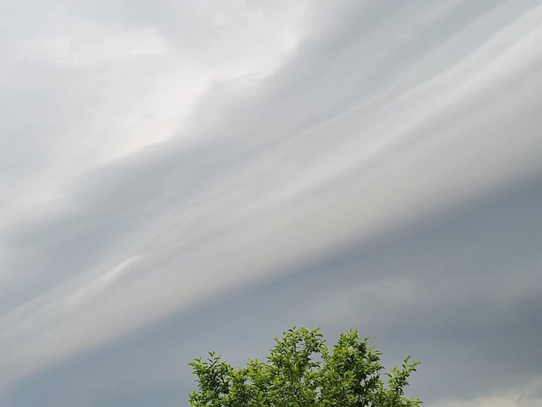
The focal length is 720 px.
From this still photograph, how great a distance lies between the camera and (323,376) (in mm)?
28610

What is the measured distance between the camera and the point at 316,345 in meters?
29.5

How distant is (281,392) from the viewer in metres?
28.7

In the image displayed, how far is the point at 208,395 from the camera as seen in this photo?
29.2 m

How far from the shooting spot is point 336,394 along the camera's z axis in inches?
1106

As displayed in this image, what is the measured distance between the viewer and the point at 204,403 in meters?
29.0

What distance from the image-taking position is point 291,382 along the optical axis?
29.1m
